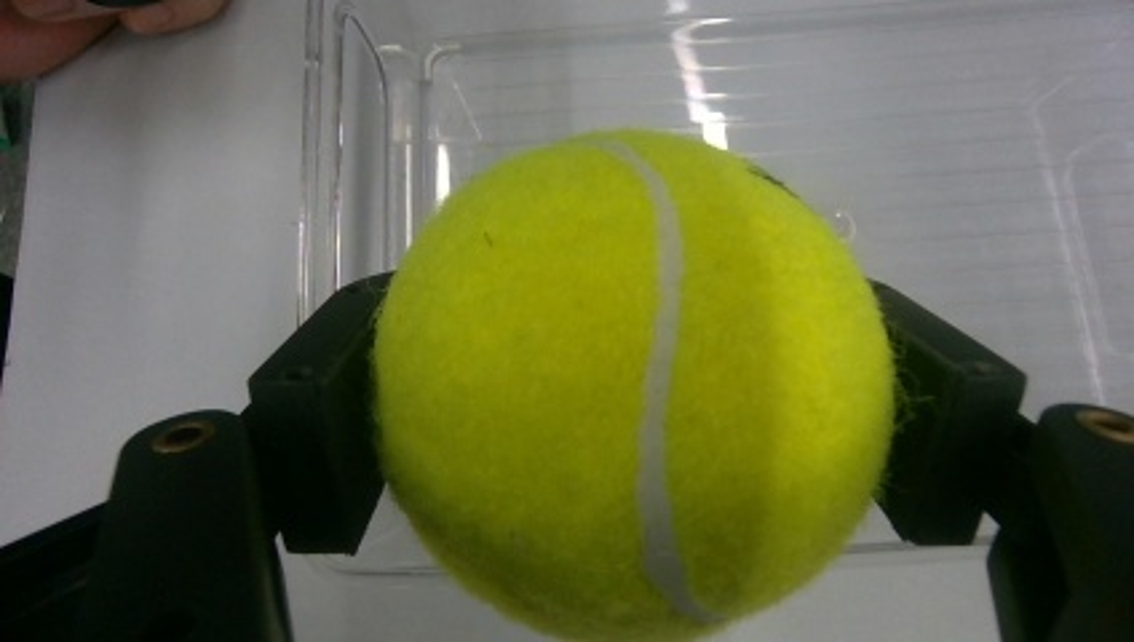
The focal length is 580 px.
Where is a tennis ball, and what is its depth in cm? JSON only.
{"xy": [635, 370], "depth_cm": 6.0}
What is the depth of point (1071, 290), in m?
0.182
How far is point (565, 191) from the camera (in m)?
0.070
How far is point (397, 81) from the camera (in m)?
0.204
